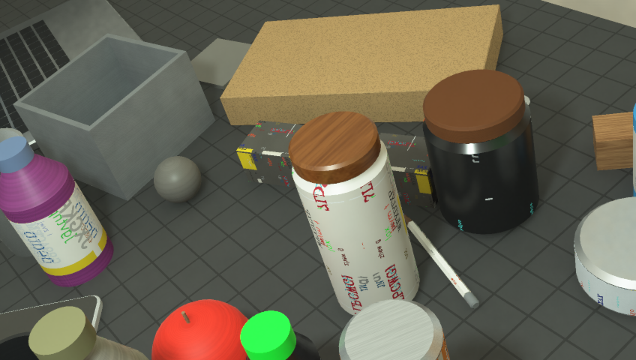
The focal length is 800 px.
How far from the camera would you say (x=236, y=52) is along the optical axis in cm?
91.2

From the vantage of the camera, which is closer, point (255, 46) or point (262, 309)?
point (262, 309)

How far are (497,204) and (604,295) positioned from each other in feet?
0.33

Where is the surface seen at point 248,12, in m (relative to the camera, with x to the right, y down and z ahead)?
(-0.085, -0.206, 0.989)

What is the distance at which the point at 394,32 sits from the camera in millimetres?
799

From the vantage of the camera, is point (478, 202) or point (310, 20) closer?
point (478, 202)

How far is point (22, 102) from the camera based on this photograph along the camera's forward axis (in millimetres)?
784

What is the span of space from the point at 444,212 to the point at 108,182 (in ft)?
1.08

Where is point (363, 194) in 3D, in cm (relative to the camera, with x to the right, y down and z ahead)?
(2.8, 0.9, 50.1)

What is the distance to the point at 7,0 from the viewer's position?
3.997 feet

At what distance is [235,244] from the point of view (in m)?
0.68

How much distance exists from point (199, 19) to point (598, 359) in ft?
2.21

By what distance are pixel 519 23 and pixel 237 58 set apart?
30.8 cm

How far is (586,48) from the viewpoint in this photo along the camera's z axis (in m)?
0.76

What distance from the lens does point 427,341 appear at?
1.283ft

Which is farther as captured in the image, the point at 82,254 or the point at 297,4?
the point at 297,4

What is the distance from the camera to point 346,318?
1.934ft
